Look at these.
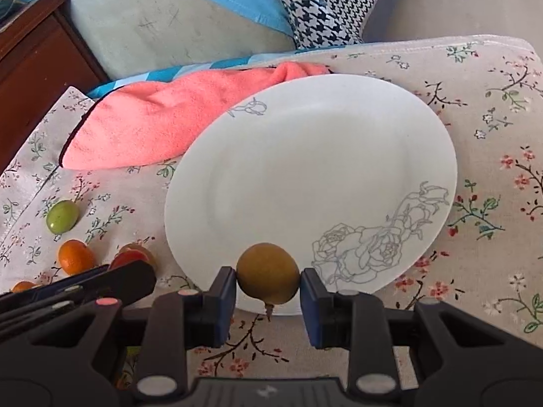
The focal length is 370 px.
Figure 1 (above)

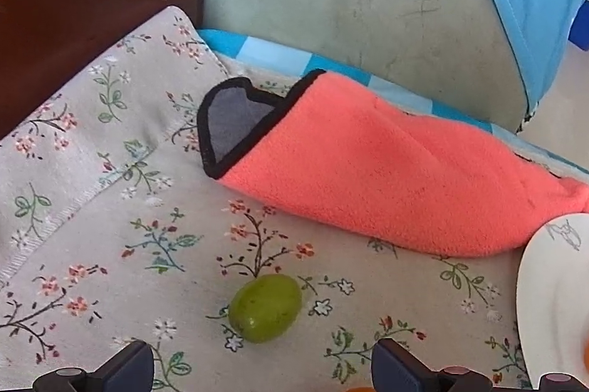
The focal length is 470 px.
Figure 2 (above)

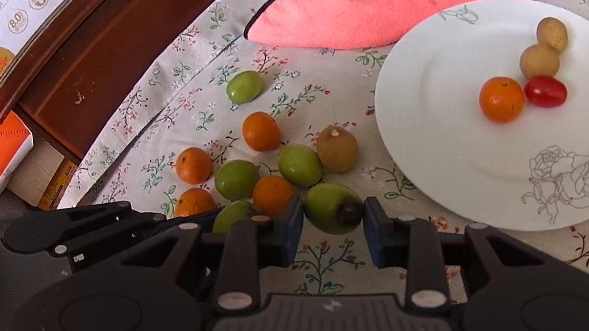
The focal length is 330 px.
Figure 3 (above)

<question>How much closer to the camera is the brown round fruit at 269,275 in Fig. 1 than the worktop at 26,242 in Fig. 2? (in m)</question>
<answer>0.099 meters</answer>
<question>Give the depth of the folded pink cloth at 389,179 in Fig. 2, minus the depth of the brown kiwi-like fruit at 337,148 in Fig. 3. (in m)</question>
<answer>0.052 meters</answer>
